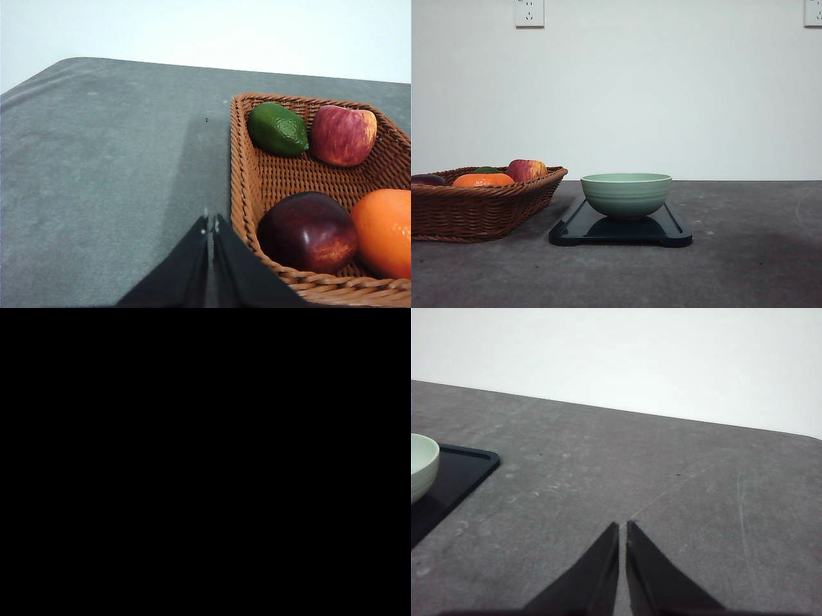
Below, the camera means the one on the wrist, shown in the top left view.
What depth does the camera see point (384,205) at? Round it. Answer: 22 cm.
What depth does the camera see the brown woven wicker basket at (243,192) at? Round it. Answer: 23 cm.
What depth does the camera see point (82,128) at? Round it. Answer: 42 cm.
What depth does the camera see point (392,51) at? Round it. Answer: 68 cm.
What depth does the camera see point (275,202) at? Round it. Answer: 30 cm.
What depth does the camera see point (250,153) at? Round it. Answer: 32 cm.
